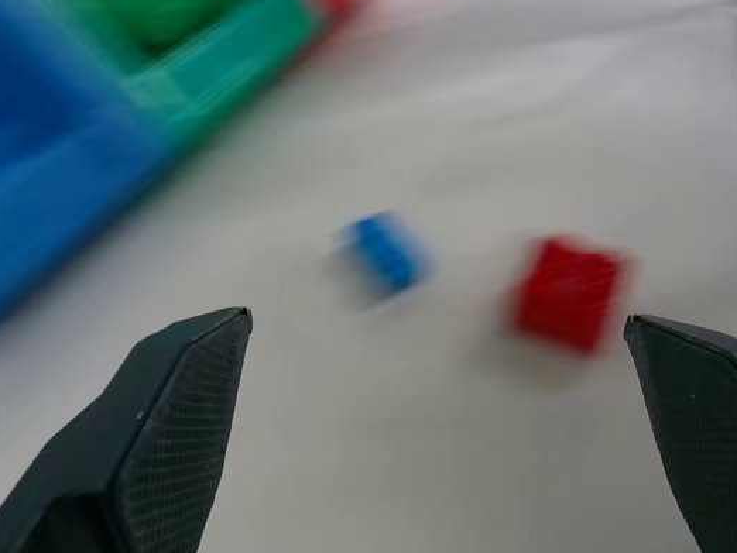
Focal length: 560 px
From where the camera stands, is pixel (54,268) or pixel (154,483) closer? Answer in a sentence.
In the depth comparison of pixel (54,268) and pixel (154,483), the closer one is pixel (154,483).
Can you tell how much farther the camera is from pixel (541,312) than from pixel (681,435)? Answer in a sentence.
Along the viewing axis, pixel (541,312) lies beyond pixel (681,435) by 97 mm.
how far between pixel (54,268) and pixel (541,312)
Answer in a sentence.
The real-world distance between pixel (54,268) and pixel (541,312) is approximately 184 mm.
Does the gap between the lens and pixel (602,254) exceed 80 mm? (Y/N)
Y.
Work out whether pixel (448,329) or pixel (684,480) is the more distant one. Answer in a sentence.
Looking at pixel (448,329) and pixel (684,480), the one further back is pixel (448,329).
Estimate the real-world distance between pixel (602,254) and pixel (154,483). Answer in a sentence.
The straight-line distance between pixel (602,254) and pixel (154,483) is 161 mm.
